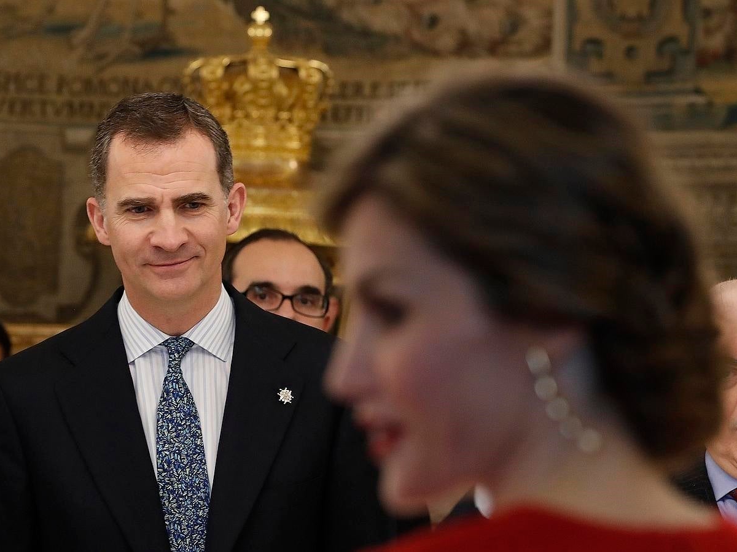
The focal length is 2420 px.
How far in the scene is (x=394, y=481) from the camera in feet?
7.09

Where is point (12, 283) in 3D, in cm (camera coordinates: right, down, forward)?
(-274, 5, 1867)

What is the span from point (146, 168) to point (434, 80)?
365 cm

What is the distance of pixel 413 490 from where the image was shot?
7.05 feet

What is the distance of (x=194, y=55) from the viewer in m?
19.7

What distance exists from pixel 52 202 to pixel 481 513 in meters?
15.8

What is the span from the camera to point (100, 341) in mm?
5736

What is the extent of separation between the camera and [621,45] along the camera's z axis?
18.7 meters

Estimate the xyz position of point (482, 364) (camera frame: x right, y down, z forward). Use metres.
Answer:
(0.10, 0.08, 2.07)

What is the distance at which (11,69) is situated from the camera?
19.5m

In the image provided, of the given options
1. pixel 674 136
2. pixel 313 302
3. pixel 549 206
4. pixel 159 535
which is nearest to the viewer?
pixel 549 206

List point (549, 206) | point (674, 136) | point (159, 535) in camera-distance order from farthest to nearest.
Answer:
point (674, 136)
point (159, 535)
point (549, 206)

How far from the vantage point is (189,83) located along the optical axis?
51.5ft

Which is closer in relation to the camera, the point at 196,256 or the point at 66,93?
the point at 196,256

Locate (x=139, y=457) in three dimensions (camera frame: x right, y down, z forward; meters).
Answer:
(-0.51, 0.40, 5.39)

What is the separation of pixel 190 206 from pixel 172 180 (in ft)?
0.39

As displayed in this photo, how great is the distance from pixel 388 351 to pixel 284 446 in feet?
11.3

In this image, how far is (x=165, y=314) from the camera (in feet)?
18.7

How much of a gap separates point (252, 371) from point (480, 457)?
3.59 meters

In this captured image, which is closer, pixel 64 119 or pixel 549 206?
pixel 549 206

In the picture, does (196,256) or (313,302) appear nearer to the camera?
(196,256)

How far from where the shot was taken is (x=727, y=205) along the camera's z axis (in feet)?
61.2

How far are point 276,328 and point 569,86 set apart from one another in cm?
380
